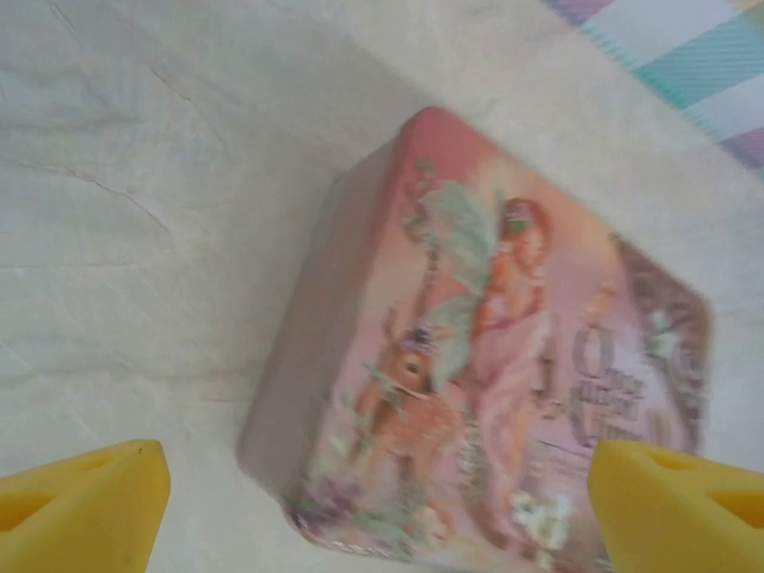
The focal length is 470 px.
(1) How much further along its pointing direction must the tool tip go to reach the level of the pink pictured tin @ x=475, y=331?
A) 0.101 m
B) 0.207 m
Solution: A)
(2) Where is the pink pictured tin left-right relative to the gripper fingers, and how far?
A) 0.042 m right
B) 0.042 m left
Solution: A)
